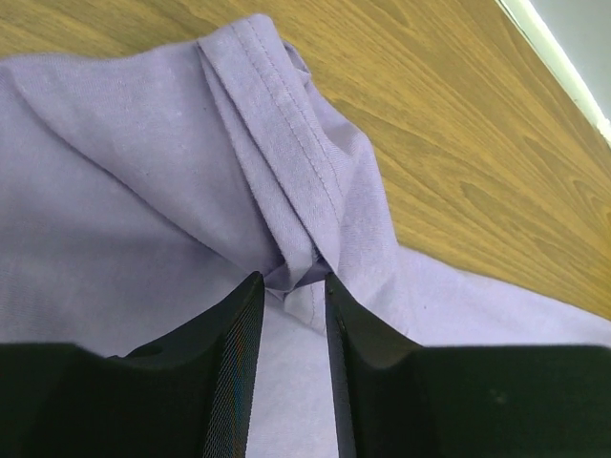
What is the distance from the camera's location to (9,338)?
128 mm

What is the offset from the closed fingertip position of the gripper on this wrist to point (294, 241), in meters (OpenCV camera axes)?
(0.001, -0.016, -0.006)

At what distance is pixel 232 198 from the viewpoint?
14.7 centimetres

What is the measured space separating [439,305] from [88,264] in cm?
21.0

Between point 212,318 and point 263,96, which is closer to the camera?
point 212,318

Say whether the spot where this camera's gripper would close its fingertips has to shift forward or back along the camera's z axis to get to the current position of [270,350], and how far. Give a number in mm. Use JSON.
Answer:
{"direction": "forward", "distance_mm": 29}

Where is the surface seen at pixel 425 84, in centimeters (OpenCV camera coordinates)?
(7.5, -9.6, 23.8)

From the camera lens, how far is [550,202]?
1.098 feet

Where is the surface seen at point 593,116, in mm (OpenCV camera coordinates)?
(290, -119, 375)

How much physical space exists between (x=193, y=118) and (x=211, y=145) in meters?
0.01

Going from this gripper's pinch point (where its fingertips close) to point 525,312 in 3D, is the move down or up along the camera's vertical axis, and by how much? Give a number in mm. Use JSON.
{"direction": "down", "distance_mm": 48}

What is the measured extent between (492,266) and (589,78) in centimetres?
22.6

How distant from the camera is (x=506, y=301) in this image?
0.30 meters

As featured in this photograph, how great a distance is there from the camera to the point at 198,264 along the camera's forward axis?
15.5cm

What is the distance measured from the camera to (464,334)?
0.892 ft

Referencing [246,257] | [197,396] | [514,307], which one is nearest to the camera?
[197,396]

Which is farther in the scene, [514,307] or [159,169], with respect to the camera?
[514,307]

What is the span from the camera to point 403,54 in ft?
0.74

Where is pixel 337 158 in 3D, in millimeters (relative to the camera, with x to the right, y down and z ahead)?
(12, -29, 147)

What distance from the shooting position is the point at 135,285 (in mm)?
141

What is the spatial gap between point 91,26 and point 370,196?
12.7 cm

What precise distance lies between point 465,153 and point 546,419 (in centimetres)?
26.2

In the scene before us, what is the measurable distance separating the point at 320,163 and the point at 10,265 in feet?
0.37

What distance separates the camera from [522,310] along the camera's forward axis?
0.31 m

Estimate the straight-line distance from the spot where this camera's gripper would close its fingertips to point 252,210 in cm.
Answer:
3.2

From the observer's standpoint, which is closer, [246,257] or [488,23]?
[246,257]

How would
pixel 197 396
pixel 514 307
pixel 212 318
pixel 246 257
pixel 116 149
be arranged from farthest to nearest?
1. pixel 514 307
2. pixel 246 257
3. pixel 116 149
4. pixel 212 318
5. pixel 197 396
